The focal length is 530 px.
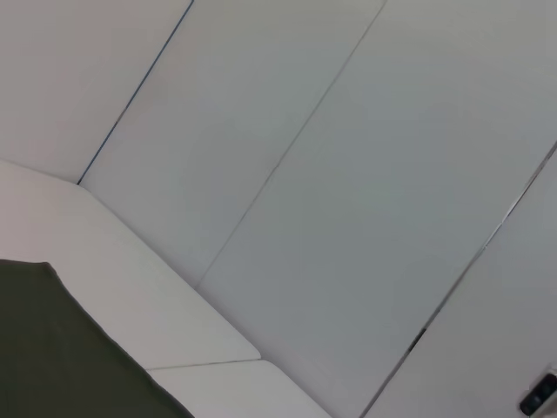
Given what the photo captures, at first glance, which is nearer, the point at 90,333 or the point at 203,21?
the point at 90,333

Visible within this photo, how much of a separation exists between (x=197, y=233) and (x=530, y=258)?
1.938ft

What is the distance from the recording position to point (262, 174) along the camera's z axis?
1010mm

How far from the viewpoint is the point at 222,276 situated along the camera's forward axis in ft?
3.309

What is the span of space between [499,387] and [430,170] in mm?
346

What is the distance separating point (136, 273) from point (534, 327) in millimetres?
627

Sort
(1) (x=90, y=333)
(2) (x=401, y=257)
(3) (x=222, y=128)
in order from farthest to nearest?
(3) (x=222, y=128), (2) (x=401, y=257), (1) (x=90, y=333)

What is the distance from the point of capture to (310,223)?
950mm

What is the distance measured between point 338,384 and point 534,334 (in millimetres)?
307

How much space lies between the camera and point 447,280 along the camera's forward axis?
0.832 meters

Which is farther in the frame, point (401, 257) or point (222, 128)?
point (222, 128)

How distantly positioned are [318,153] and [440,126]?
216 millimetres

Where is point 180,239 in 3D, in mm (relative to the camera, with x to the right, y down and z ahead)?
(-184, 53, 1065)

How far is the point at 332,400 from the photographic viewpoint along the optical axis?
2.873 feet

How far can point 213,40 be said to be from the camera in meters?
1.113

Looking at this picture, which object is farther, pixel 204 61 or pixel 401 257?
pixel 204 61

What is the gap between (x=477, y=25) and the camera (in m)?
0.883

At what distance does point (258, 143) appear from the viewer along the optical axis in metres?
1.025

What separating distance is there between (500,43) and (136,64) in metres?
0.709

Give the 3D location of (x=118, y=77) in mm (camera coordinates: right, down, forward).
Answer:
(-319, -282, 1109)

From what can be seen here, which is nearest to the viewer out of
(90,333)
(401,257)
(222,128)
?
(90,333)

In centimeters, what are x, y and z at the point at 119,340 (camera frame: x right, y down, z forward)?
(-18.9, 15.8, 66.2)

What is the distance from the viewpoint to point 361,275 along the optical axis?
0.892m
